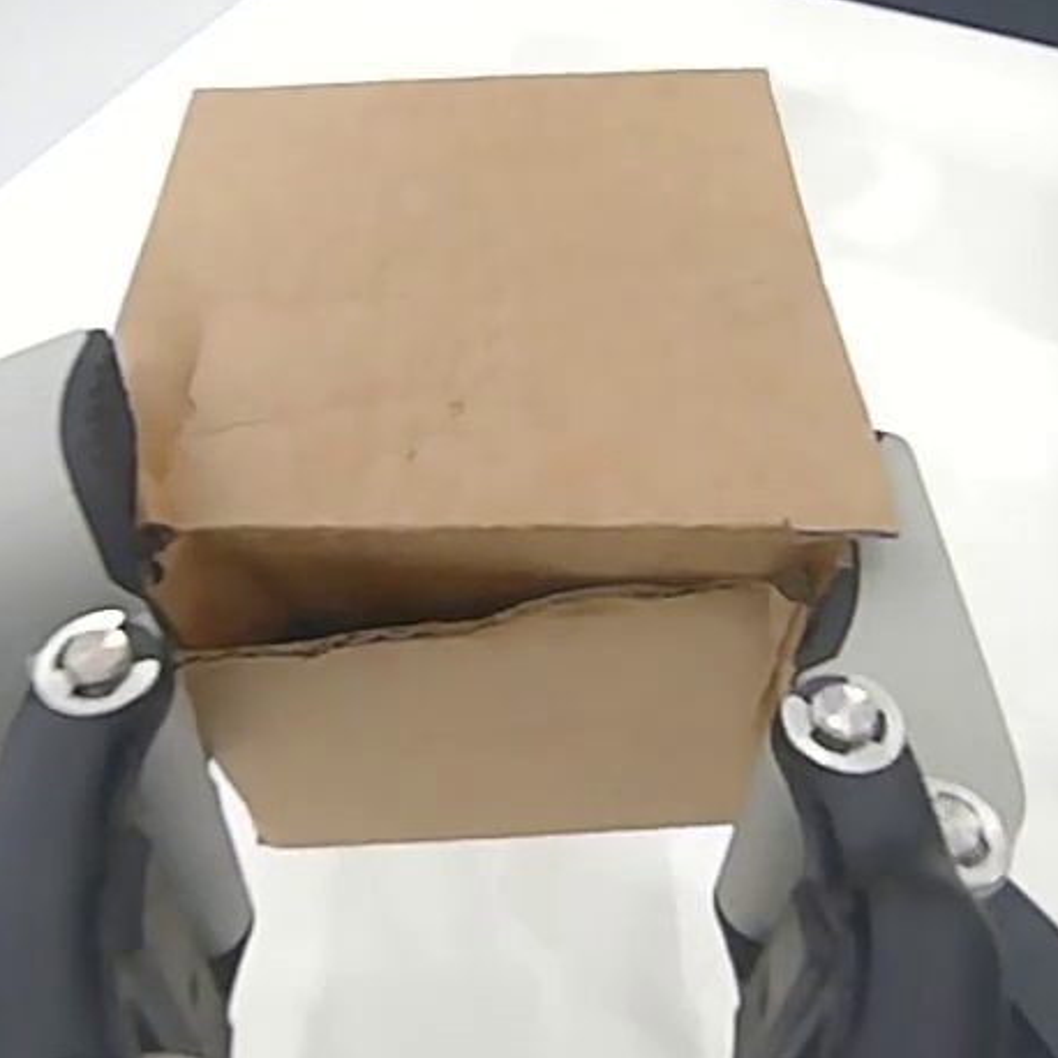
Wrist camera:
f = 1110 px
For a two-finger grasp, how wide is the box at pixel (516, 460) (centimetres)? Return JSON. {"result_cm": 7.2}
